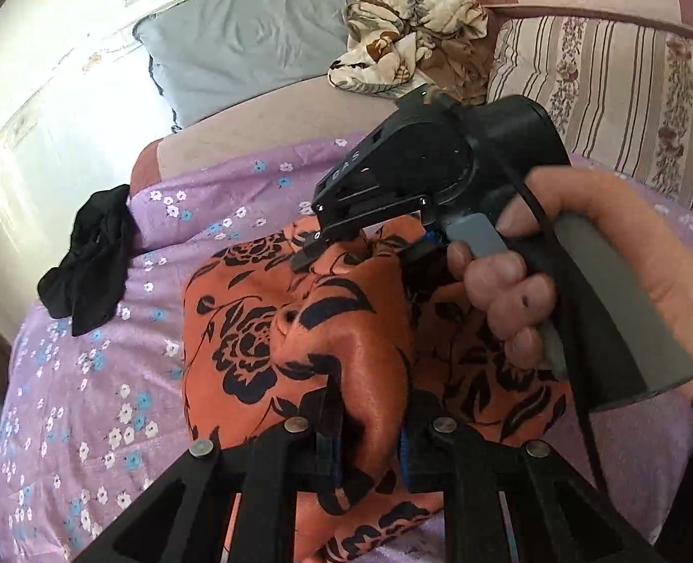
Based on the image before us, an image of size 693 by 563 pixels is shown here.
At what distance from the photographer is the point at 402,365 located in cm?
9.2

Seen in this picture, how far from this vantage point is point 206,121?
0.61 m

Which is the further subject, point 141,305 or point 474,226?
point 141,305

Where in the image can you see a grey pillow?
(246, 57)

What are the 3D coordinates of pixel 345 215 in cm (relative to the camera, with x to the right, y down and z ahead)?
(-0.1, -4.0, 18.3)

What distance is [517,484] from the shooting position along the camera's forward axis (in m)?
0.06

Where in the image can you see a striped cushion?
[633,92]

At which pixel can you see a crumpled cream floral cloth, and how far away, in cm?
(407, 36), 58.2 cm

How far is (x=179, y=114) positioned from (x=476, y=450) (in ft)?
2.78

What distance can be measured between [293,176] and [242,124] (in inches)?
7.00

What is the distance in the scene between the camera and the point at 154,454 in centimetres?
23.1

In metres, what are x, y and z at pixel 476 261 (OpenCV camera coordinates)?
(0.057, -0.009, 0.127)

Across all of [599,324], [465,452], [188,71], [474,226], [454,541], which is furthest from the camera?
[188,71]

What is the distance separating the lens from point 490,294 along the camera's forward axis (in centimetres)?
12.1

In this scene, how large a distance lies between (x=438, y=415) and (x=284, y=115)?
67.8 centimetres

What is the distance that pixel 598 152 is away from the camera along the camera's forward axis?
1.359 ft

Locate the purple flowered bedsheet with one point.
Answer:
(91, 393)

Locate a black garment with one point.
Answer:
[91, 263]

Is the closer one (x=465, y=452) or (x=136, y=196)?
(x=465, y=452)

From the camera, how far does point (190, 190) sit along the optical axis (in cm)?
55.9

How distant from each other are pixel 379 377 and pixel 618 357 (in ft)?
0.29

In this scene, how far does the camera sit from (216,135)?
0.58 meters
